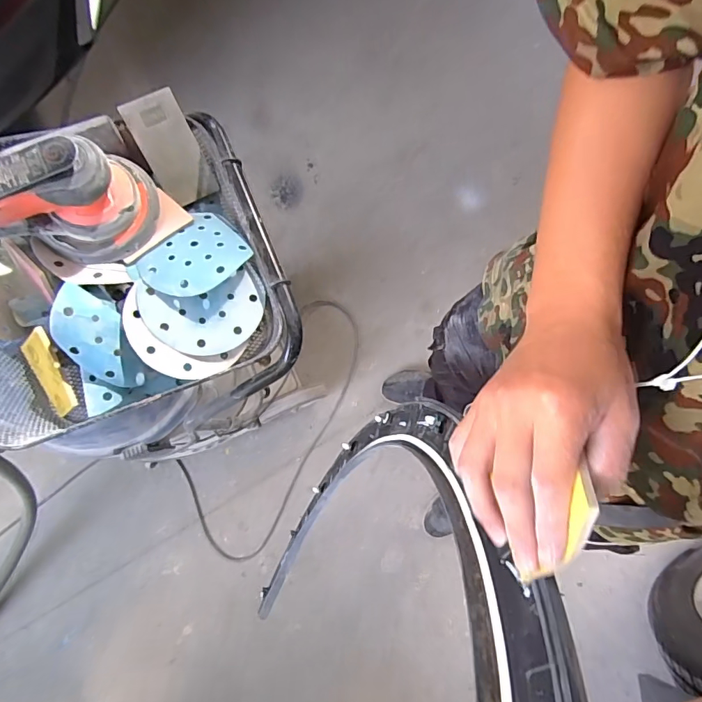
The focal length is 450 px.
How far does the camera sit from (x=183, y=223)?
0.571 meters

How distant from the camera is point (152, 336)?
21.01 inches

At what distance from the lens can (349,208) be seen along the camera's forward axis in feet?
4.618

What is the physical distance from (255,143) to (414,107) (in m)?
0.651

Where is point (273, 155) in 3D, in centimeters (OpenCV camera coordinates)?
(-24.4, -61.5, 141.7)

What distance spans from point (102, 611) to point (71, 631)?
9.2 centimetres

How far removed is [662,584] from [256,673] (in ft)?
3.369

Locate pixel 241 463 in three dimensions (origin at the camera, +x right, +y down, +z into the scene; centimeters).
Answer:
(-31.0, 31.8, 127.2)

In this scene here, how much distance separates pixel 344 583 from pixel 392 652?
210mm

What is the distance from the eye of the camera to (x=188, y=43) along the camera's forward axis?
1.541 meters

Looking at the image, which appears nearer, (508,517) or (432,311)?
(508,517)

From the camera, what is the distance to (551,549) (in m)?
0.242

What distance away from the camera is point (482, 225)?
1.396 m

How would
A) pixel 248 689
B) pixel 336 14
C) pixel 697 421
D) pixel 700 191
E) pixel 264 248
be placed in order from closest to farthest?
1. pixel 700 191
2. pixel 697 421
3. pixel 264 248
4. pixel 248 689
5. pixel 336 14

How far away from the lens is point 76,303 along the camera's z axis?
1.636ft

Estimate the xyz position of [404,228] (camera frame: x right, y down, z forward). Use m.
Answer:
(0.170, -0.386, 1.414)

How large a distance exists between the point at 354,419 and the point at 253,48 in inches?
55.03

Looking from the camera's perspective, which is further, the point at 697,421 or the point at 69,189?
the point at 69,189

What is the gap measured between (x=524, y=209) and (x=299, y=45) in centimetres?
104.9

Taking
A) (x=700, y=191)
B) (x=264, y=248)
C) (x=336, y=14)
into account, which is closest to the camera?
(x=700, y=191)

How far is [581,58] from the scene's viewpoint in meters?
0.286

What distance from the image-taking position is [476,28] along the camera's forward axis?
1513 mm
